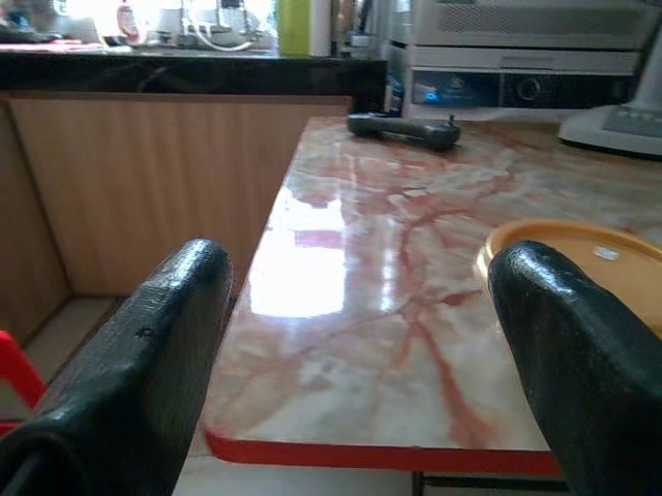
measured depth of the surface at <578, 374>:
2.7 in
camera depth of the surface at <585, 334>:
2.6 in
the surface at <271, 248> distance to camera:
14.6 in
the surface at <434, 224> depth (from camera):
17.0 in
depth reading for the surface at <160, 352>:
2.5 in
measured depth of the surface at <205, 345>:
3.3 in
